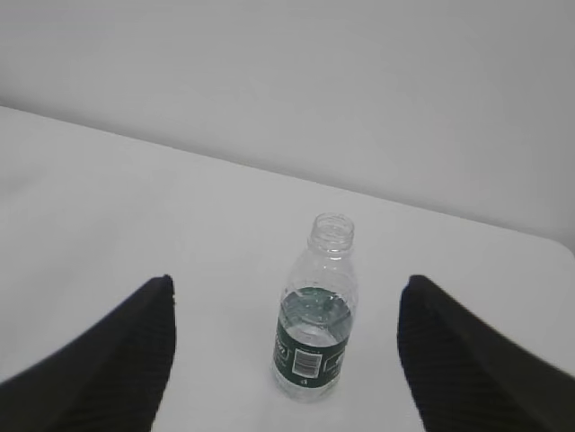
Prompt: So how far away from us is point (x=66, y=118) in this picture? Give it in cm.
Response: About 78.2 cm

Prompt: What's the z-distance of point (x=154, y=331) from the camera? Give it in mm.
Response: About 102 mm

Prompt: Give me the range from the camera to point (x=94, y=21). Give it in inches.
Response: About 25.8 in

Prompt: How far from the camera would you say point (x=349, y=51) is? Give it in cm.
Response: About 56.9 cm

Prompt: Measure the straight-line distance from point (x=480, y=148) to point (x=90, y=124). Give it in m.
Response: About 0.631 m

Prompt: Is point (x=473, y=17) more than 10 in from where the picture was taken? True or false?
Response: True

